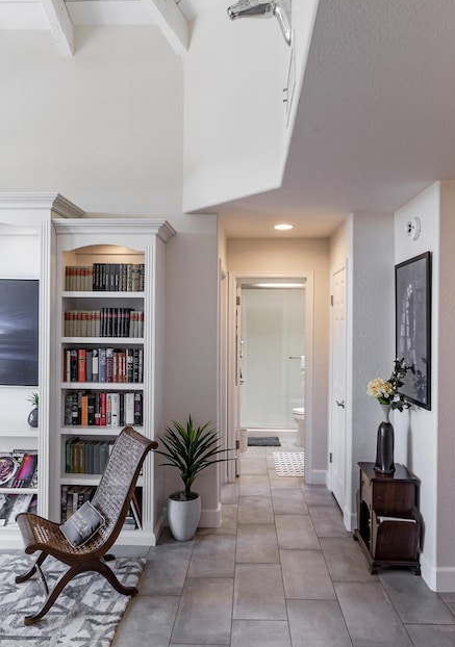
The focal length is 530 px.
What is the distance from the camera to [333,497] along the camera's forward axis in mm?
4680

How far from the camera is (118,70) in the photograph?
4062 millimetres

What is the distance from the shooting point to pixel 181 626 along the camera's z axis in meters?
2.68

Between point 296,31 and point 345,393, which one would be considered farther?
point 345,393

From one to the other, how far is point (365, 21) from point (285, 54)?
1.43 meters

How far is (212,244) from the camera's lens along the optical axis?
158 inches

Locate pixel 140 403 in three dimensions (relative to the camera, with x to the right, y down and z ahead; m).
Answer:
(-0.61, 0.56, 3.74)

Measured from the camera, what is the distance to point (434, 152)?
2495 millimetres

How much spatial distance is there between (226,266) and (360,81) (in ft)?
11.2

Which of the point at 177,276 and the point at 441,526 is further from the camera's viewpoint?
the point at 177,276

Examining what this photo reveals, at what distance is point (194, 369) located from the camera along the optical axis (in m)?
4.03

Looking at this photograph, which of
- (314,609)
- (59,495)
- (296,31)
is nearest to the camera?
(296,31)

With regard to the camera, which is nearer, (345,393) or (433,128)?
(433,128)

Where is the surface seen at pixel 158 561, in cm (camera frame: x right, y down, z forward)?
(-44, 152, 344)

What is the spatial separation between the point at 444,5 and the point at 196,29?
300cm

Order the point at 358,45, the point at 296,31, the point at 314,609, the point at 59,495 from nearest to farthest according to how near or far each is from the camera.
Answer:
1. the point at 358,45
2. the point at 296,31
3. the point at 314,609
4. the point at 59,495

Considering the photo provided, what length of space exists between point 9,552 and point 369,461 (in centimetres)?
257

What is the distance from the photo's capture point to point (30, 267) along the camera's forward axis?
3960mm

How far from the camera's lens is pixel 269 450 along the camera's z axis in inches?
258

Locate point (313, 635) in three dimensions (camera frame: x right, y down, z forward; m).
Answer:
(0.43, 1.52, 2.60)

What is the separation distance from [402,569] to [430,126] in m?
2.62

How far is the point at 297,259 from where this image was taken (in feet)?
16.9

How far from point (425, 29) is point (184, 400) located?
3086mm
